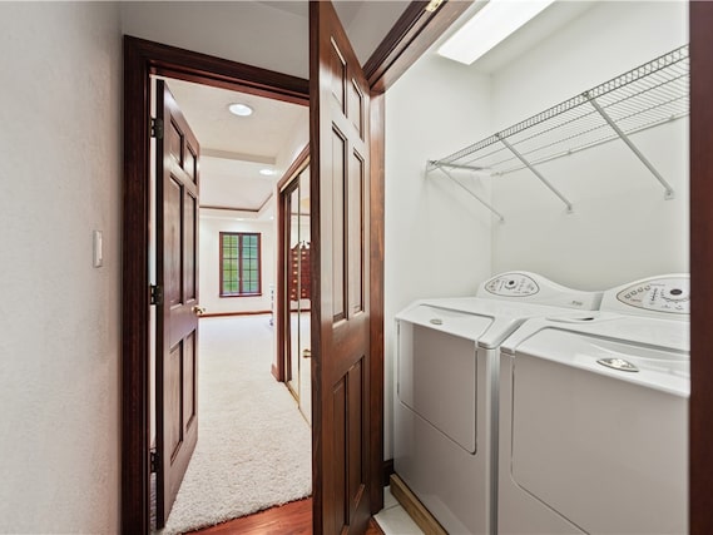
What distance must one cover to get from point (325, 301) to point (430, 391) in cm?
80

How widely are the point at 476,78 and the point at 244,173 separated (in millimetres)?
3656

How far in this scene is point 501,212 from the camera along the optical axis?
2.18 metres

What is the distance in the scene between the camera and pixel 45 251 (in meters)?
0.89

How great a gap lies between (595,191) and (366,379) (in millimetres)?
1471

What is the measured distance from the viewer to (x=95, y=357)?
1218 millimetres

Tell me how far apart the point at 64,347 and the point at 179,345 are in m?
1.06

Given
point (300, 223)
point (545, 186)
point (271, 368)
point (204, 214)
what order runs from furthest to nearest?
point (204, 214) → point (271, 368) → point (300, 223) → point (545, 186)

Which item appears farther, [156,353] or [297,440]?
[297,440]

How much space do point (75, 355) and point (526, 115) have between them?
93.5 inches

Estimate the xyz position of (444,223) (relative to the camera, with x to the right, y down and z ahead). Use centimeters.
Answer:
(54, -27, 208)

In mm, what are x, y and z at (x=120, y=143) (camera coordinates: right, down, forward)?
(-983, -520, 1476)

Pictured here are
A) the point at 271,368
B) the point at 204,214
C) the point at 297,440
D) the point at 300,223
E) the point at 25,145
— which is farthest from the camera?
the point at 204,214

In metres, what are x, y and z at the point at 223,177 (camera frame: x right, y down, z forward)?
(-1.99, -1.36, 5.24)

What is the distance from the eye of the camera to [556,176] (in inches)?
73.8

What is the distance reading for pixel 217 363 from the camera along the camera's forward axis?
4.50m

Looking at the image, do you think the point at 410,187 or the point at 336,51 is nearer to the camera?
the point at 336,51

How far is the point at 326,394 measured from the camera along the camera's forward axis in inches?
42.3

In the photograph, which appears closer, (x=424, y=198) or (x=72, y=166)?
(x=72, y=166)

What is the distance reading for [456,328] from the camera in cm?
144

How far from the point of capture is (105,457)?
130 cm

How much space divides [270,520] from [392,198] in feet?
5.79

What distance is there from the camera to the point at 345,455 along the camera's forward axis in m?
1.31
